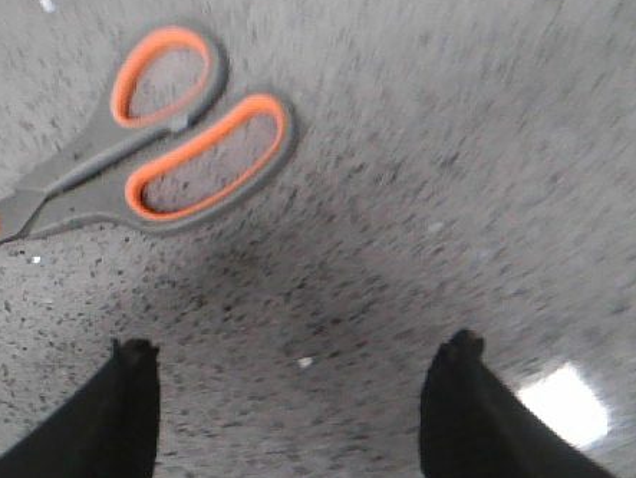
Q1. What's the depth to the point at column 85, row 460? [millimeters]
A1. 79 millimeters

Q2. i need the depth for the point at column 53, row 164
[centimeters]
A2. 25.7 centimeters

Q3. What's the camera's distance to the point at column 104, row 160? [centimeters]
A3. 25.4 centimeters

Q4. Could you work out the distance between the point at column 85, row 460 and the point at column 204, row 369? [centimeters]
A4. 17.3 centimeters

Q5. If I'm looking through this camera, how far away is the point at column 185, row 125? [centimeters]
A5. 25.8 centimeters

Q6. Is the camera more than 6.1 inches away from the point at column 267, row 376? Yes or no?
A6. Yes

